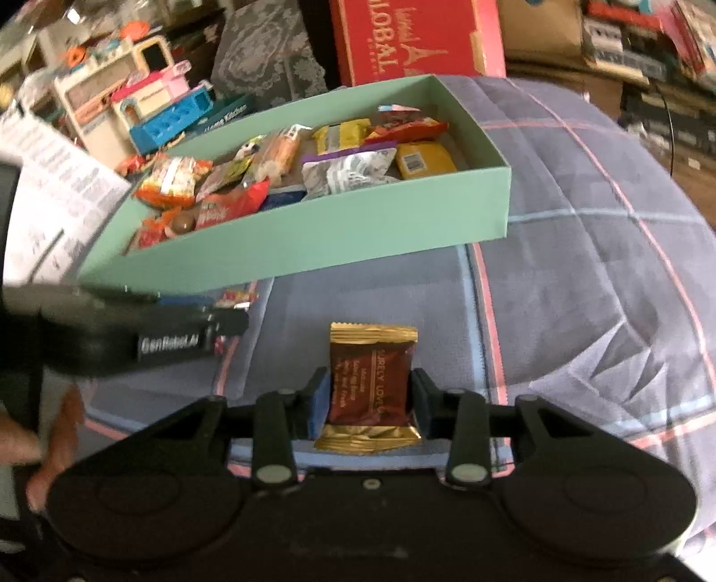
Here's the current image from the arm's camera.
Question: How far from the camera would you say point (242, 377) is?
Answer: 19.4 cm

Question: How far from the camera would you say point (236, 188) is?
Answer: 32.3 cm

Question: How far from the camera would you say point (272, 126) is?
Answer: 36.9 cm

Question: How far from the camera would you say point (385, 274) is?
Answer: 22.2 cm

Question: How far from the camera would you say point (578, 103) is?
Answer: 37.7 cm

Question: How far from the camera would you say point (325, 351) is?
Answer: 19.5 cm

